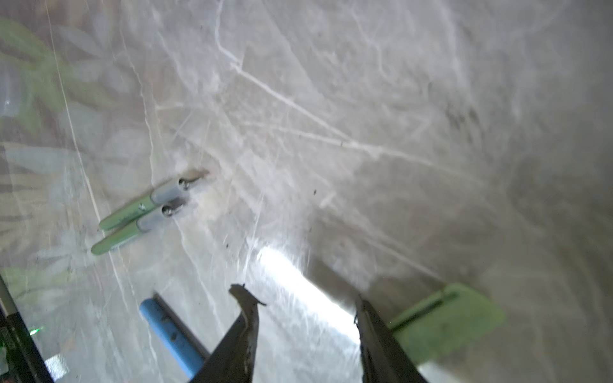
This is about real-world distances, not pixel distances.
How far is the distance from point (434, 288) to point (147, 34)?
0.747 feet

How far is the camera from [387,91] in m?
0.09

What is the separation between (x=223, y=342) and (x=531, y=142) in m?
0.12

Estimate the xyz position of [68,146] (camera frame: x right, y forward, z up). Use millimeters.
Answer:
(-235, 213, 41)

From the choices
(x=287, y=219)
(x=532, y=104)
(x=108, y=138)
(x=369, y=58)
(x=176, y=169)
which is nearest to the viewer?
(x=532, y=104)

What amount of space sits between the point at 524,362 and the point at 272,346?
11.3cm

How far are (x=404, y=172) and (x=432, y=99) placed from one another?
0.03m

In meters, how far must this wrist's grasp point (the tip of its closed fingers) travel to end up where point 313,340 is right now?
0.03

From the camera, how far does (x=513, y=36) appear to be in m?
0.07

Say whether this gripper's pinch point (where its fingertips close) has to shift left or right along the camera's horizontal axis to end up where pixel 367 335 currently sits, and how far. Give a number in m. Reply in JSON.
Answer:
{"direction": "right", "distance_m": 0.024}

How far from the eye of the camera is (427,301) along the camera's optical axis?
0.294 feet

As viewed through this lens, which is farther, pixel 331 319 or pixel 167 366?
pixel 167 366

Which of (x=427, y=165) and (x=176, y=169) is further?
(x=176, y=169)

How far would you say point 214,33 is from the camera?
12.9 cm

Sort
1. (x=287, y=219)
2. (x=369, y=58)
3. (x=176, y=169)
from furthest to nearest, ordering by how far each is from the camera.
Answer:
(x=176, y=169) → (x=287, y=219) → (x=369, y=58)

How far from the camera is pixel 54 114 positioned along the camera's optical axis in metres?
0.22

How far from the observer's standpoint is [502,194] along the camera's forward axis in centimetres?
7.9

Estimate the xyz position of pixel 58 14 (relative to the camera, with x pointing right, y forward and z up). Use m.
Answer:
(-0.235, 0.205, 0.157)

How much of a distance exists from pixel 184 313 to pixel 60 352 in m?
0.24

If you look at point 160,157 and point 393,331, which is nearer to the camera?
point 393,331

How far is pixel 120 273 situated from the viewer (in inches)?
7.44

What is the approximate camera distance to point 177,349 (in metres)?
0.15

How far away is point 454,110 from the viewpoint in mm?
83

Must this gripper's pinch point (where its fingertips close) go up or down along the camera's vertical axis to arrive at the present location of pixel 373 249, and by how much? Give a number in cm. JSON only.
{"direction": "up", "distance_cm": 2.5}

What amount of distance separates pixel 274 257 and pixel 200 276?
0.208 feet

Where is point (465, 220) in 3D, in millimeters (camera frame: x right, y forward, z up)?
(62, 84, -11)

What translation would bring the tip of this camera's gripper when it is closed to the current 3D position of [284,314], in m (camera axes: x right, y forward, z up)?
(-0.011, 0.026, -0.015)
